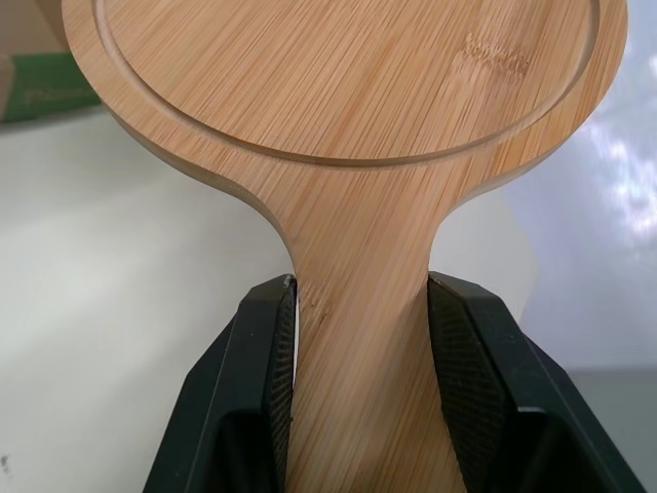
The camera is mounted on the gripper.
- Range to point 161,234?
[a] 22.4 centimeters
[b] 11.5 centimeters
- [a]
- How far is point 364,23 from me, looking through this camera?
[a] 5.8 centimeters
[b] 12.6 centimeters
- [b]
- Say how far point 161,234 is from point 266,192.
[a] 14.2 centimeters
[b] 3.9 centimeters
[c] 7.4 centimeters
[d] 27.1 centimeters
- [a]
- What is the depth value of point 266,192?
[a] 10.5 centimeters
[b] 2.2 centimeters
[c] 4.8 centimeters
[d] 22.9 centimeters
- [a]
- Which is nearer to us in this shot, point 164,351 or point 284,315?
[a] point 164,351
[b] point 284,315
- [b]
